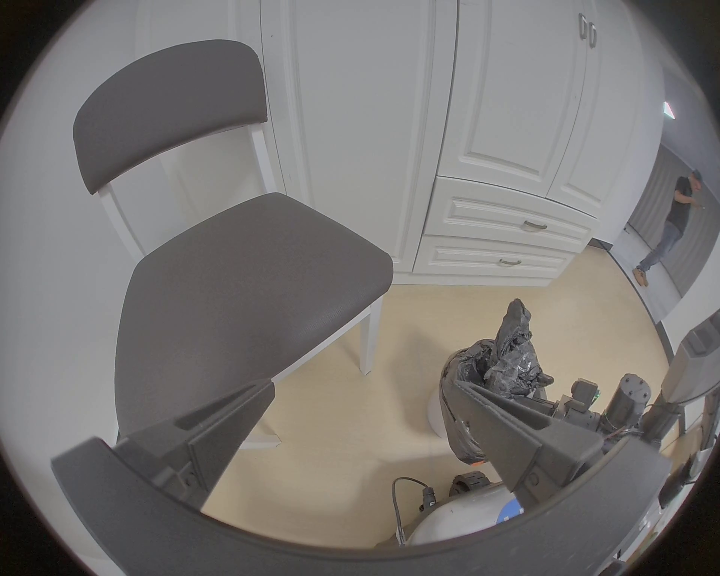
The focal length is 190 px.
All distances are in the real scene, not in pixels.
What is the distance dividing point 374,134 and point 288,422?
77.1 centimetres

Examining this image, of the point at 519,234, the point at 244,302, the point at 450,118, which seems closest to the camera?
the point at 244,302

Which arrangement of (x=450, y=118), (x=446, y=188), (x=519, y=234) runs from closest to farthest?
1. (x=450, y=118)
2. (x=446, y=188)
3. (x=519, y=234)

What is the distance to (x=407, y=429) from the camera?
0.453 m

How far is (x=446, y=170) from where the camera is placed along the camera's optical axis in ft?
1.397

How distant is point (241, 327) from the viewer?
0.567 feet

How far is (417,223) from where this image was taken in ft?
1.823

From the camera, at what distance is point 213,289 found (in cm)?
20.3

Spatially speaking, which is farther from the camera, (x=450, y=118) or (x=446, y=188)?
(x=446, y=188)

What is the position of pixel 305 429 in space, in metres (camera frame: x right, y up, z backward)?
(-0.150, -0.387, -0.453)

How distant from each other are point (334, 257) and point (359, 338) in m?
0.452

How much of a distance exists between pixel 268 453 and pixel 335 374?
30.5 centimetres

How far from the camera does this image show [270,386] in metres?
0.088

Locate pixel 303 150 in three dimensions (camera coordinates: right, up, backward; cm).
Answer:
(-13.6, 33.5, -39.9)

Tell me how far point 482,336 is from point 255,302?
0.738 meters

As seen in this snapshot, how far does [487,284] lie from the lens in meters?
0.774

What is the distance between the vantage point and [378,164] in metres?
0.428

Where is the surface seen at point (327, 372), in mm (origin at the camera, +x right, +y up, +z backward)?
(-97, -257, -564)

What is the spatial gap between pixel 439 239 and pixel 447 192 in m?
0.164

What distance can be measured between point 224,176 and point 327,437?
2.522ft

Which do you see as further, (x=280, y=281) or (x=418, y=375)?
(x=418, y=375)

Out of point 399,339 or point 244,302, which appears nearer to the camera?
point 244,302

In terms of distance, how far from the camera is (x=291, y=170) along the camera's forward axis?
43.8 cm
